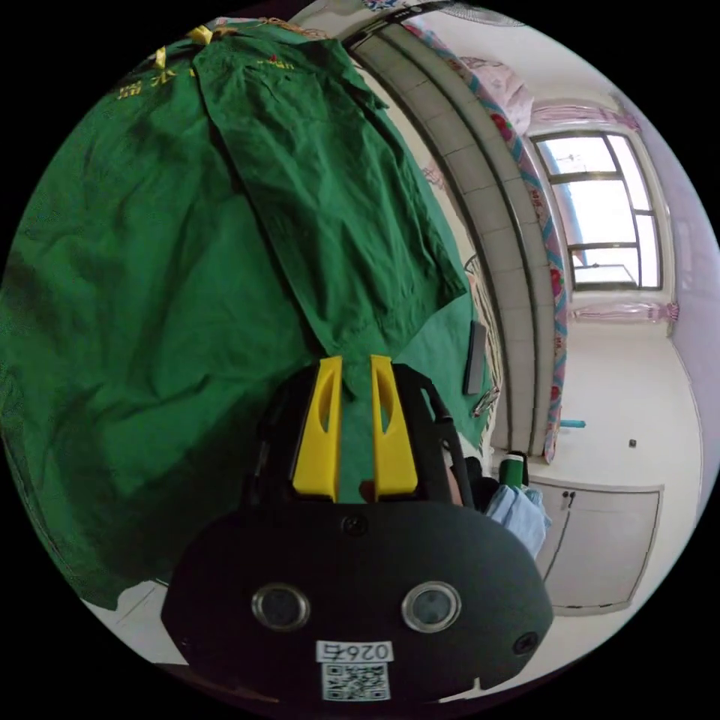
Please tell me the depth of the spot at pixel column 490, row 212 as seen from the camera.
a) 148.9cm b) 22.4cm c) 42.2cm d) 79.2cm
d
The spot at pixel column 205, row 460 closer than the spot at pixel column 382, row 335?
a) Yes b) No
a
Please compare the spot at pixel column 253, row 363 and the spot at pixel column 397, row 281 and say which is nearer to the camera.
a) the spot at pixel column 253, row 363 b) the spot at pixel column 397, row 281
a
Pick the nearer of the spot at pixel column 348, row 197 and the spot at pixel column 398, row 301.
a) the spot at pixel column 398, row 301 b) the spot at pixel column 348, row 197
b
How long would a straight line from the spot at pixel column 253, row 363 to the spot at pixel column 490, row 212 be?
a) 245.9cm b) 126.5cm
b
